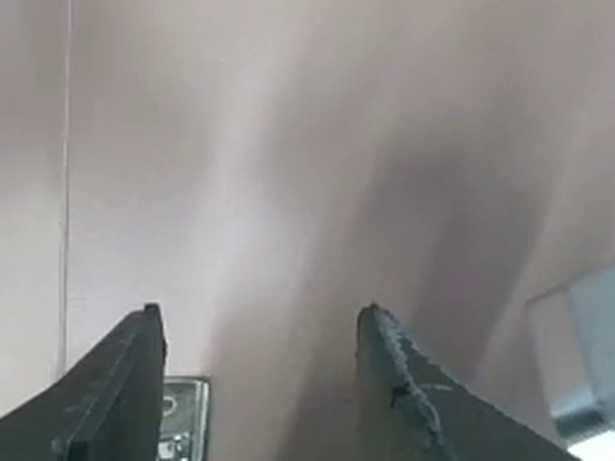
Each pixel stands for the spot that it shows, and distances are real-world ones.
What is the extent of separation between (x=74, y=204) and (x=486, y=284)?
0.120 metres

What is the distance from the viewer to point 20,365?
0.209m

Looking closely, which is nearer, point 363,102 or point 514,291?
point 363,102

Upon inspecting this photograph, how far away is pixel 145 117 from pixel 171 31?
19 mm

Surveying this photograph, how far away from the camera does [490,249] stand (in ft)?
0.870

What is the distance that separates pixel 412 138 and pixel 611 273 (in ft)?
0.225

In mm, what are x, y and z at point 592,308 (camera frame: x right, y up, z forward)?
(55, -16, 188)

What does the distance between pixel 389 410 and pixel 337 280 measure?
0.434 feet

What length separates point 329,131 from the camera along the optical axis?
23.2 centimetres

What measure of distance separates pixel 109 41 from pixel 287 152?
0.170 feet

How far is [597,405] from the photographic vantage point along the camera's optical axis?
0.169m

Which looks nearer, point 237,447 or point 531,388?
point 237,447

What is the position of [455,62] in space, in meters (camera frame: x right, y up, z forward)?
(0.037, 0.042, 0.242)

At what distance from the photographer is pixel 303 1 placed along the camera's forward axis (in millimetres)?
220

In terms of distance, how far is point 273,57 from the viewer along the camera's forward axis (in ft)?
0.722

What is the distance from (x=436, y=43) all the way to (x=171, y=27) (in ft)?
0.229

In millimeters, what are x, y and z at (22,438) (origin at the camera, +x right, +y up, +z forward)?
(-29, -21, 94)

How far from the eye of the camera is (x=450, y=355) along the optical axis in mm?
269

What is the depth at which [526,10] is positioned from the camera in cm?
24.7

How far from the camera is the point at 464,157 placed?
0.252 metres
